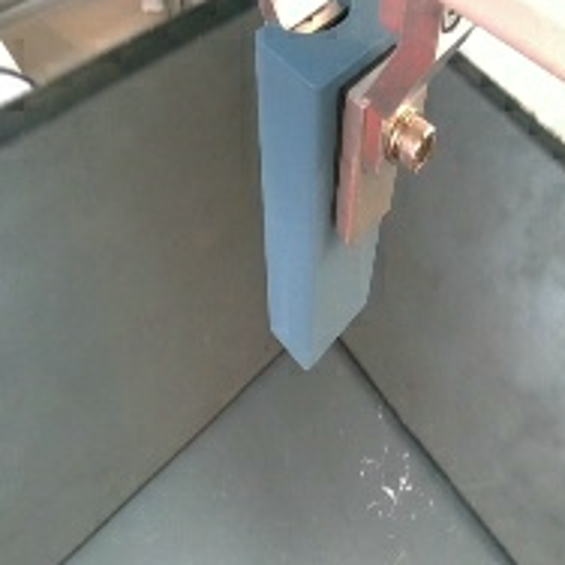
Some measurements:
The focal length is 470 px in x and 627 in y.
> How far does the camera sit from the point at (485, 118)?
Maybe 382 mm.
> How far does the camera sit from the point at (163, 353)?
Maybe 372 mm.
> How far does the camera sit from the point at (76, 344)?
Maybe 338 mm.
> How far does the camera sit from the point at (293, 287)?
Maybe 171 mm.
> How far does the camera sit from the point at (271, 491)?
Maybe 384 mm.
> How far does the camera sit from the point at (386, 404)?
Maybe 419 mm.
